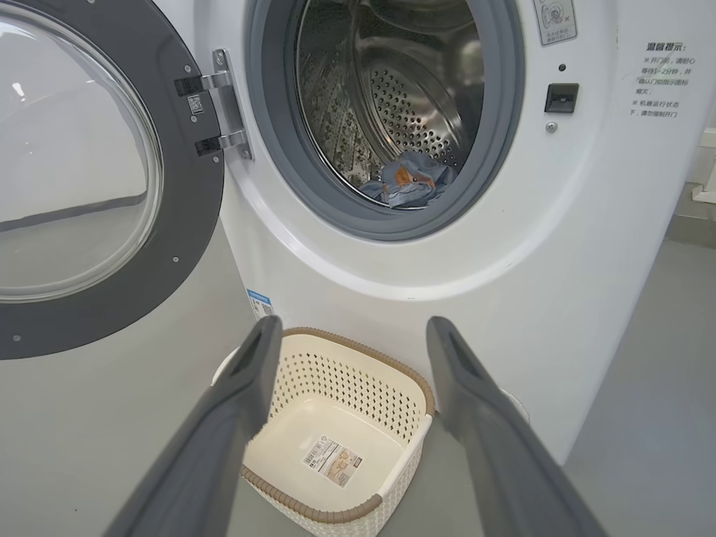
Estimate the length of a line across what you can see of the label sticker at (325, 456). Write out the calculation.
Actual size ≈ 7.1 cm
Opposite edges: (311, 447), (353, 473)
Size in pixels = √((353 - 311)² + (473 - 447)²) = 49 px
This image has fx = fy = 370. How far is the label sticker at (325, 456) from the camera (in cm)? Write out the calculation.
Depth = focal length × actual size / size in pixels = 370 × 7.1 / 49 = 53.6 cm
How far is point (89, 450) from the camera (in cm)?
59.4
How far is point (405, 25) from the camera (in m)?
0.593
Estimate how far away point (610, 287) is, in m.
0.306
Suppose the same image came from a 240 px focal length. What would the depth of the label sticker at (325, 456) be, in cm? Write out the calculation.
Depth = focal length × actual size / size in pixels = 240 × 7.1 / 49 = 34.8 cm
